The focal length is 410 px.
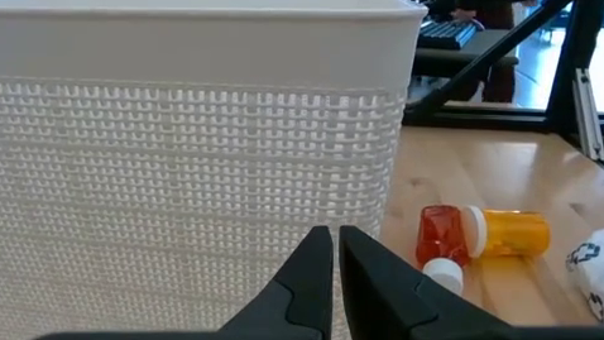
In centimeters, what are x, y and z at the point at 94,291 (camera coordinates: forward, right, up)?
(19.0, -9.8, -5.7)

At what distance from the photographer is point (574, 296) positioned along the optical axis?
1.090ft

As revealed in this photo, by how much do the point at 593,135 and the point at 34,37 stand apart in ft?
2.296

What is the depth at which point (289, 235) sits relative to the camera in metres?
0.159

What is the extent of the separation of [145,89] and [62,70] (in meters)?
0.030

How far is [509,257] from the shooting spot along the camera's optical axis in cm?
38.0

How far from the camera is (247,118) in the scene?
0.137 metres

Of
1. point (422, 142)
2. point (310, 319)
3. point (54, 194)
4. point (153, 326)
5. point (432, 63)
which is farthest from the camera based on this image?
point (432, 63)

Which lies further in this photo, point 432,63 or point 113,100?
point 432,63

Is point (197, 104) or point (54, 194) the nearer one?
point (197, 104)

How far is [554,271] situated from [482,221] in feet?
0.253

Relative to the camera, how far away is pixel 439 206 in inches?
15.81

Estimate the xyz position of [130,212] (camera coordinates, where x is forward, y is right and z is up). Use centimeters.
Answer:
(16.4, -6.9, -1.7)

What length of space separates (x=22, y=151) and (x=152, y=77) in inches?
2.67

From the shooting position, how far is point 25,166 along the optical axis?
0.160 meters

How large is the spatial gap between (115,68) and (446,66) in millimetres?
1000

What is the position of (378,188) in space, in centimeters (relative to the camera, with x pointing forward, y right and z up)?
(15.2, 2.8, -0.7)

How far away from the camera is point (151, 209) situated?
0.162m

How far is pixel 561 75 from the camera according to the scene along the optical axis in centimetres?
66.0

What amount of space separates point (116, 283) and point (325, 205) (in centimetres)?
10.7

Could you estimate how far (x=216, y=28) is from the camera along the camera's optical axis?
12.3 centimetres

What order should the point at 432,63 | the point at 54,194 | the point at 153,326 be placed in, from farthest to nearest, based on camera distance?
the point at 432,63 > the point at 153,326 > the point at 54,194

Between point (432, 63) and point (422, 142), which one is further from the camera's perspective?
point (432, 63)
